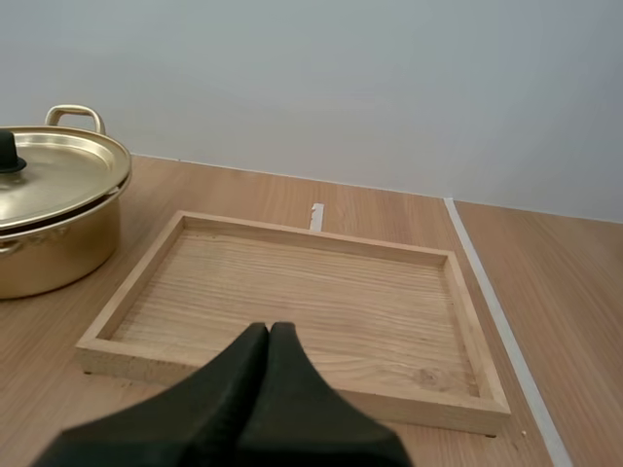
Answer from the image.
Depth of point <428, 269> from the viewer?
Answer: 13.7 inches
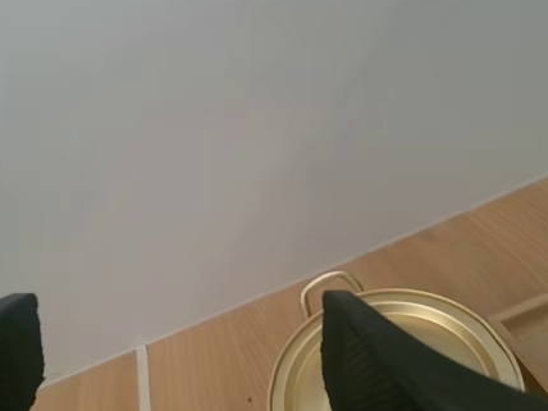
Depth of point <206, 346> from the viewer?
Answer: 20.0 inches
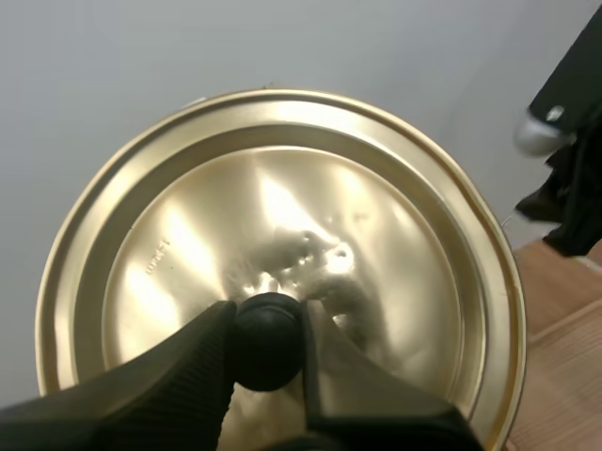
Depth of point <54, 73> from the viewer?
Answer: 11.3 inches
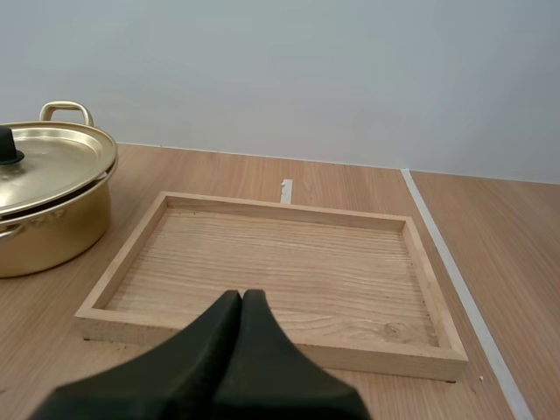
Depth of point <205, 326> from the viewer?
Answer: 3.3 inches
